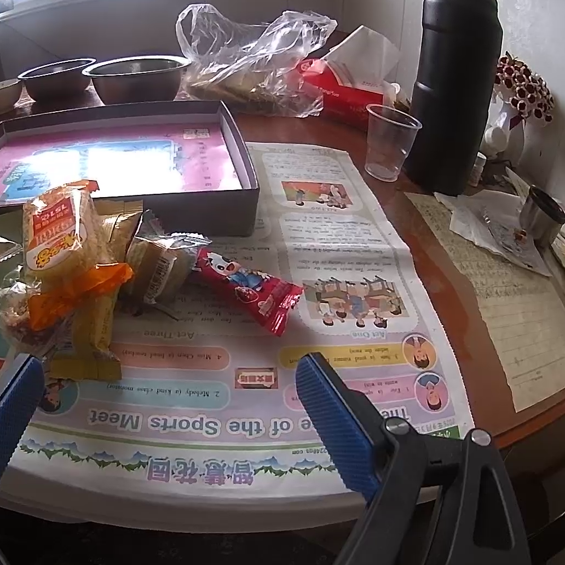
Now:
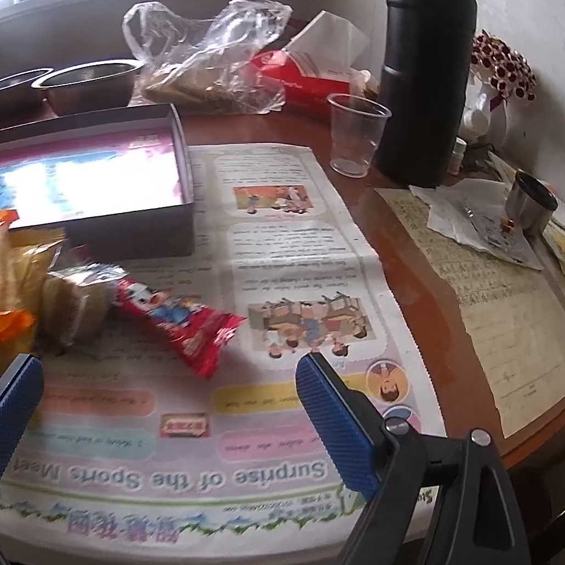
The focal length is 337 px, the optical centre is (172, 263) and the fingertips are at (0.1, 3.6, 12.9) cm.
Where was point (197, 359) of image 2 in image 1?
[269, 320]
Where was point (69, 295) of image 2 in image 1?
[157, 258]
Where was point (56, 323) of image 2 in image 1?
[140, 284]
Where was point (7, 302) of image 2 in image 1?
[102, 258]
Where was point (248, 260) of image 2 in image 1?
[300, 244]
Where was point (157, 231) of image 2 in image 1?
[223, 211]
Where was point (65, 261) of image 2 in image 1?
[147, 229]
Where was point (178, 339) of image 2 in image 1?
[253, 301]
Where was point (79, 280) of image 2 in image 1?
[167, 244]
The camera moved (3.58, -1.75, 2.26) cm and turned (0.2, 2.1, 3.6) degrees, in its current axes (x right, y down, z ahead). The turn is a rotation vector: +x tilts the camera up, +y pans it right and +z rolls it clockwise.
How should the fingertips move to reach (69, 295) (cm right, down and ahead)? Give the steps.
Same point in image 1: (157, 258)
Lens distortion: small
With the camera's turn undone = (157, 258) rotated by (-0.2, -2.1, -3.6) degrees = (144, 261)
Shift in x = 144 - 69 = 75 px
Pixels from centre = 144 - 172 = -28 px
Depth = (focal length * move right - pixels from centre * move ahead) / shift = (337 * 3.58 - (-28) * 2.26) / 75 = (1206.46 - (-63.28)) / 75 = 1269.74 / 75 = 16.9 cm
Right of the camera ~ -5.3 cm
Down from the camera ~ 1.7 cm
From the fingertips = (right, down, depth) - fingertips = (-5.3, 1.7, 16.9) - (0.1, 3.6, 12.9) = (-5.4, -1.9, 4.0) cm
Would closing now pinch that exact spot? no
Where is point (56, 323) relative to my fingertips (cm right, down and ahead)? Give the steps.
Same point in image 1: (140, 284)
Lens distortion: too large to triangulate
Estimated depth ~ 16.4 cm
Right of the camera ~ -5.9 cm
Down from the camera ~ 3.1 cm
From the fingertips = (right, down, depth) - fingertips = (-5.9, 3.1, 16.4) - (0.1, 3.6, 12.9) = (-6.0, -0.5, 3.5) cm
Would closing now pinch that exact spot? no
